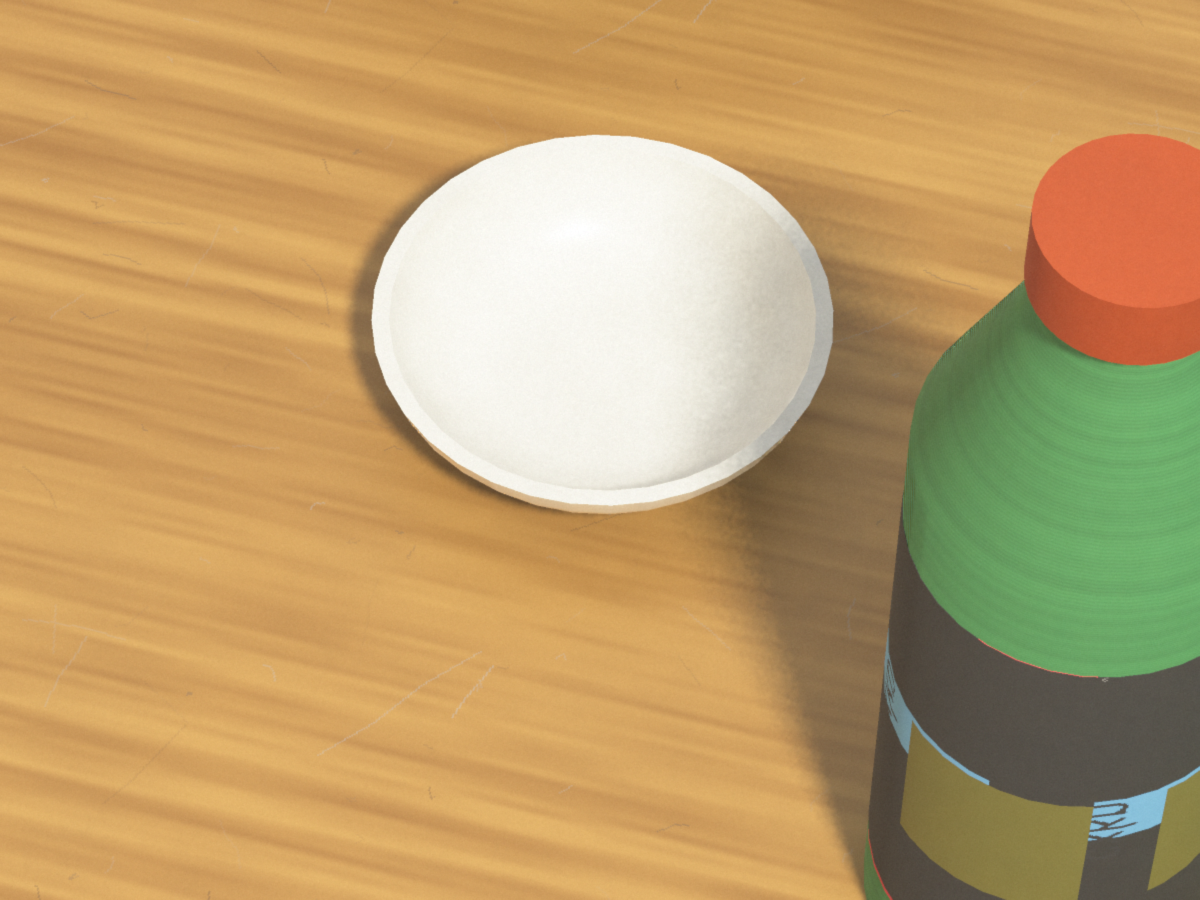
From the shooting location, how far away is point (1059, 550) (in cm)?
70.7

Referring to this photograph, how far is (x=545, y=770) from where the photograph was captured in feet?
2.749

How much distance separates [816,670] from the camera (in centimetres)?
85.0

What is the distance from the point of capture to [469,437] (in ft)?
2.847

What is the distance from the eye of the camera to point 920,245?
902 millimetres

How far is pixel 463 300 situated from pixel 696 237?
4.3 centimetres

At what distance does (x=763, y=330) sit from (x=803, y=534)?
0.039m

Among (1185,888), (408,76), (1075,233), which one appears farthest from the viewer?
(408,76)

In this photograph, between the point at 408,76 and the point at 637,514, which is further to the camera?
the point at 408,76

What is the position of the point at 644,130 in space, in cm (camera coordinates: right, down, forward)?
(0.8, -5.8, 91.7)

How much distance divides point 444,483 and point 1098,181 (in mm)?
212

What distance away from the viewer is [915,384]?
885 mm

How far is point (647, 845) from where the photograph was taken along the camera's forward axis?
830mm

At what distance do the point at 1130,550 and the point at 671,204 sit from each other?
0.205 metres

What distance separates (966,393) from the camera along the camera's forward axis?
712 millimetres

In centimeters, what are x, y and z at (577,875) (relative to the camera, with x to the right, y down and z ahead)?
(-0.4, 7.0, 82.6)

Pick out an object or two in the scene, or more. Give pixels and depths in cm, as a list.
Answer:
- bowl (602, 323): 88.6 cm

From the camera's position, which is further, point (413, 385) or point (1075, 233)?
point (413, 385)
